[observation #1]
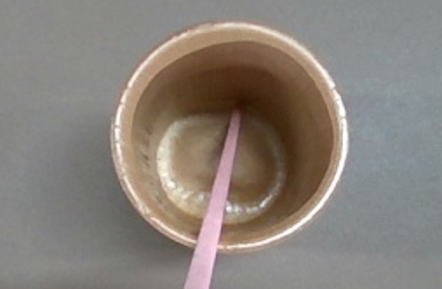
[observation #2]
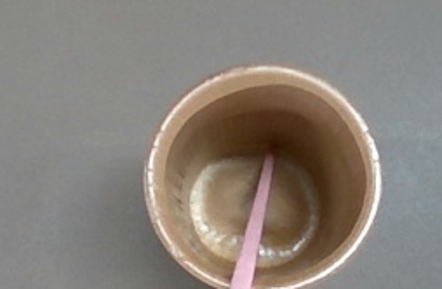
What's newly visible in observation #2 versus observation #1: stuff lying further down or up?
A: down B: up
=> B
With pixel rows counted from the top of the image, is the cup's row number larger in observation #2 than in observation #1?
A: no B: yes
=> B
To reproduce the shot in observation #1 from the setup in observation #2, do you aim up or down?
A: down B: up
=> A
